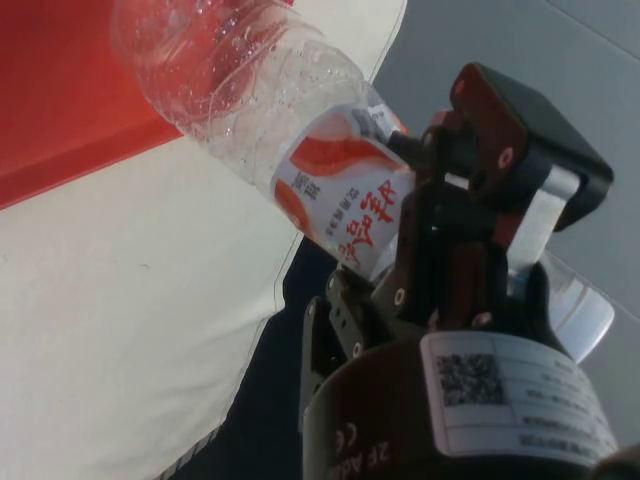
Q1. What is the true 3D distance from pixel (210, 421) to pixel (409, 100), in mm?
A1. 774 mm or so.

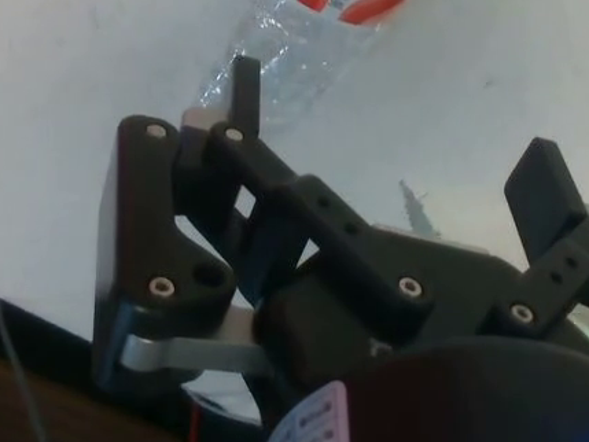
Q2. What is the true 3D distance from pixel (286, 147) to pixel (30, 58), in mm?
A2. 153 mm or so.

